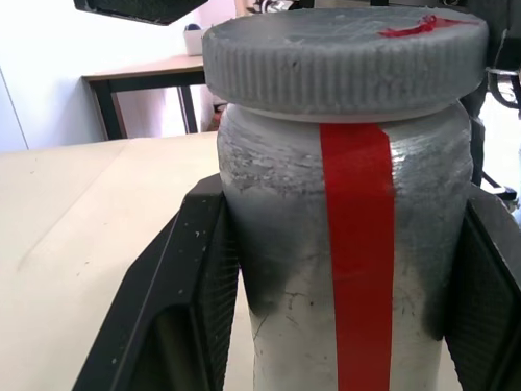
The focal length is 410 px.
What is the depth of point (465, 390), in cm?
7.2
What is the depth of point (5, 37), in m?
0.866
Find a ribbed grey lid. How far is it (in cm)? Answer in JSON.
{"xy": [317, 62], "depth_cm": 5.6}
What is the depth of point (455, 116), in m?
0.067
